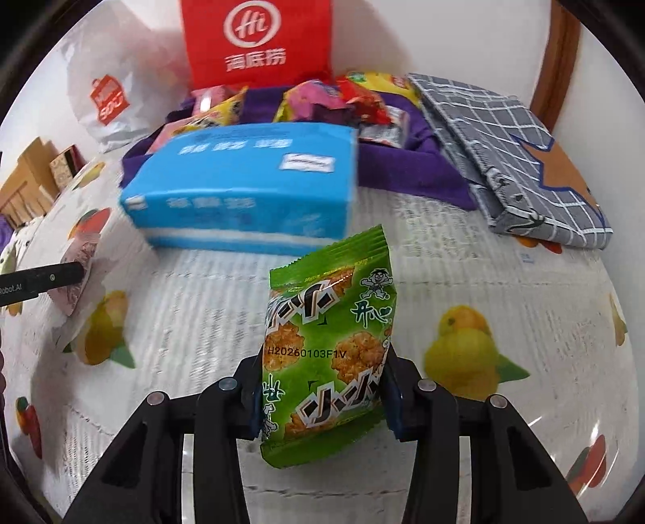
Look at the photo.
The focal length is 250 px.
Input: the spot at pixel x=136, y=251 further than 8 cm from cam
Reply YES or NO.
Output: YES
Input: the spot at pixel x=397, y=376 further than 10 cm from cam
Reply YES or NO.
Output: NO
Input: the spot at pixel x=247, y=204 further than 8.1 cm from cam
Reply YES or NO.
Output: YES
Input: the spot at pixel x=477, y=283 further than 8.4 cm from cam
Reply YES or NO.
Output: YES
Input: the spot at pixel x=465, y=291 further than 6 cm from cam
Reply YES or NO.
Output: YES
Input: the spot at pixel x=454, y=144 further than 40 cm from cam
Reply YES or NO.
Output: NO
